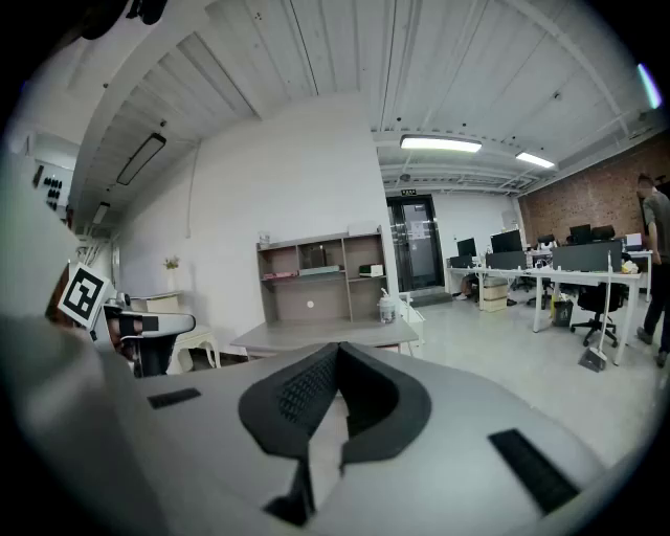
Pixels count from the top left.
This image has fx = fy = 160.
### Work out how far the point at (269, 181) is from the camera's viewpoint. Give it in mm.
The z-distance from the camera to the point at (269, 181) is 1179 millimeters.

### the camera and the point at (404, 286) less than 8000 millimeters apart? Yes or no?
Yes.

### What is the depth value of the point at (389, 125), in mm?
The distance between the lens and the point at (389, 125) is 1668 millimeters.

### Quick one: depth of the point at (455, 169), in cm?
From the viewpoint of this photo, the point at (455, 169) is 243.0 centimeters away.

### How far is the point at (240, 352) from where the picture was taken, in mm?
From the viewpoint of this photo, the point at (240, 352) is 1208 millimeters away.

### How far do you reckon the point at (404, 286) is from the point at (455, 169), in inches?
The direct distance between the point at (404, 286) and the point at (455, 169) works out to 111.6 inches.

